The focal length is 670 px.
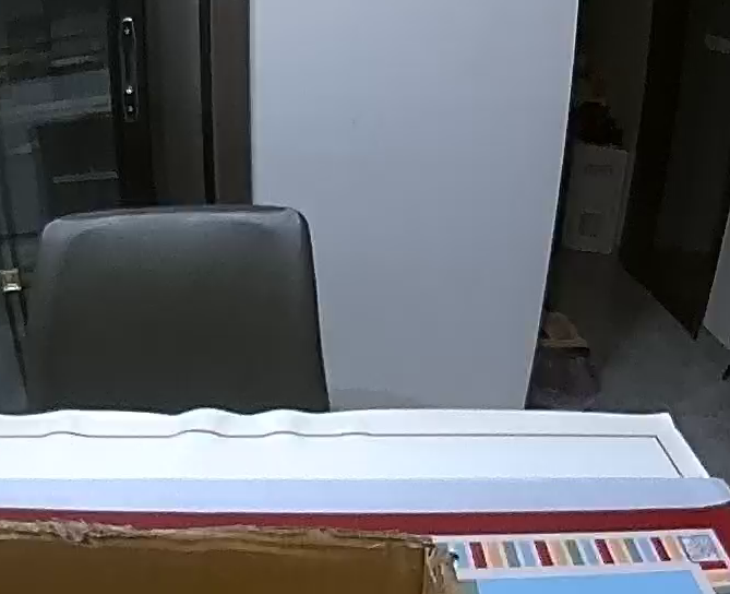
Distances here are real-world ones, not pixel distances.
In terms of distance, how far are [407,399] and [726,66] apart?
6.838 feet

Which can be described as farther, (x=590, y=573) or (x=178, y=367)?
(x=178, y=367)

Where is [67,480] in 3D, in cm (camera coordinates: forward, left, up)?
(48.7, 23.9, -13.9)

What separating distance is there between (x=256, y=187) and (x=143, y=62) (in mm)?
350

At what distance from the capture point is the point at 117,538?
235 mm

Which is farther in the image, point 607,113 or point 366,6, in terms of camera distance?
point 607,113

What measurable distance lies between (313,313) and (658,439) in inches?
17.13

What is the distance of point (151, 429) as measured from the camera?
1.840ft

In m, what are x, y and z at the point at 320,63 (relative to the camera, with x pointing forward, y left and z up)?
(1.173, 0.074, 0.427)

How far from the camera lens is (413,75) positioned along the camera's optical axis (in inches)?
46.87

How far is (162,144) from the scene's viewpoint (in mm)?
1318

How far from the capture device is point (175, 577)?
0.241 metres

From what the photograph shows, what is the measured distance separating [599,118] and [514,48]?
2394 millimetres

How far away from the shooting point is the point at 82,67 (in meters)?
1.246

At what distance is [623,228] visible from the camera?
3.408m

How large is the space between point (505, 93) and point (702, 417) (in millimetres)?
1397

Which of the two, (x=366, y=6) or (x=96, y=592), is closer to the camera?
(x=96, y=592)

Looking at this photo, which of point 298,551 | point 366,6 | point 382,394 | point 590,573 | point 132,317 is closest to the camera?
point 298,551

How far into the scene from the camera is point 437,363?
1.422 metres

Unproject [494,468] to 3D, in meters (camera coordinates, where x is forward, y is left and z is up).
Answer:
(0.530, -0.107, -0.137)

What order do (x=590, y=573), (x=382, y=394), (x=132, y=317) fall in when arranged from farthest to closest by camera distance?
(x=382, y=394) > (x=132, y=317) > (x=590, y=573)

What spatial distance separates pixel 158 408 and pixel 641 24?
3166mm

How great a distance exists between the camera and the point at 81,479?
0.491 meters
